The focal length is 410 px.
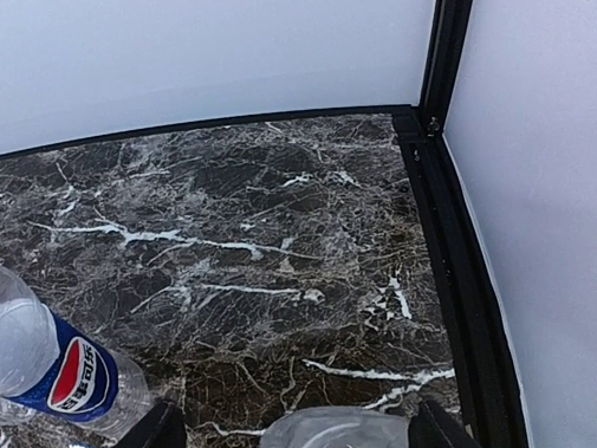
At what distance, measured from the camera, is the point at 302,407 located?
0.279 metres

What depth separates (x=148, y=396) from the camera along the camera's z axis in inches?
11.24

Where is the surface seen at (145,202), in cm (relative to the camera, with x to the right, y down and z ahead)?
(-15.6, -2.2, 39.6)

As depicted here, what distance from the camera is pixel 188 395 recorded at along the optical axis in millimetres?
287

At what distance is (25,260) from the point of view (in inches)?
14.34

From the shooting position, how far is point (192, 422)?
0.274 metres

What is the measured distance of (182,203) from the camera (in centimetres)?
39.2

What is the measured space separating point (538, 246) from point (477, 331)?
0.089 metres

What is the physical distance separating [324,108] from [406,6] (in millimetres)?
162

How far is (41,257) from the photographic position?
14.40 inches

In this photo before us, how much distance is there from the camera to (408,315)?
12.37 inches

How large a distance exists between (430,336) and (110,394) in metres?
0.238

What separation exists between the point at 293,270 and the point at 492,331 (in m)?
0.190

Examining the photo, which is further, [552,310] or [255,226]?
[255,226]

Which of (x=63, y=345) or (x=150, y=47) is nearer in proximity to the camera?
(x=63, y=345)

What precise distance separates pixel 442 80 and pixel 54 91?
1.539 feet

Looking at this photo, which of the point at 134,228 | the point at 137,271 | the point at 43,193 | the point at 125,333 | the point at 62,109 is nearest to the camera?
the point at 125,333

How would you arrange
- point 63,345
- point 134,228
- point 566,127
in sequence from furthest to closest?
1. point 134,228
2. point 566,127
3. point 63,345

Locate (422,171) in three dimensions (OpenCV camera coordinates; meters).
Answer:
(0.133, -0.056, 0.419)

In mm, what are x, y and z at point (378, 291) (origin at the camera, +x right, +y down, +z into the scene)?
(66, 56, 328)

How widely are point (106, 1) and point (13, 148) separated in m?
0.289

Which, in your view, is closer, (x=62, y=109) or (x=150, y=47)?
(x=150, y=47)

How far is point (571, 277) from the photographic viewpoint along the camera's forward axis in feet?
0.791
